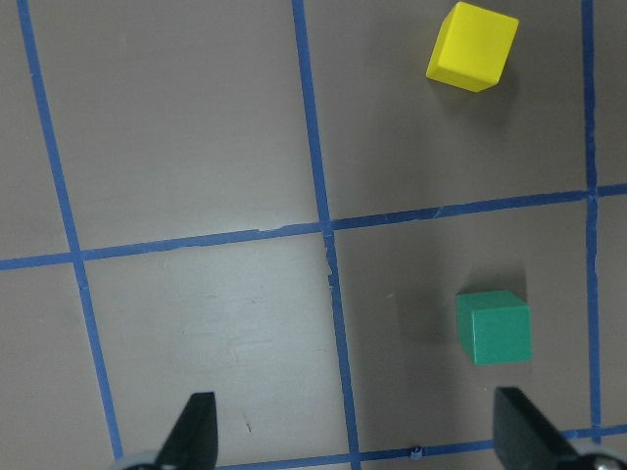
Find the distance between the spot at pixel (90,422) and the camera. Roughly 46.1cm from the viewpoint.
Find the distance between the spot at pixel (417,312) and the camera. Roughly 43.2cm from the viewpoint.
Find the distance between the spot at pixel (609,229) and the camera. Roughly 41.4cm from the viewpoint.
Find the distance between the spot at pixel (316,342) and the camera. Roughly 44.0cm from the viewpoint.
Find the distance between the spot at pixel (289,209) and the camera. Roughly 41.9cm from the viewpoint.
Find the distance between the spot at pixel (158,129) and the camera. Roughly 41.0cm from the viewpoint.
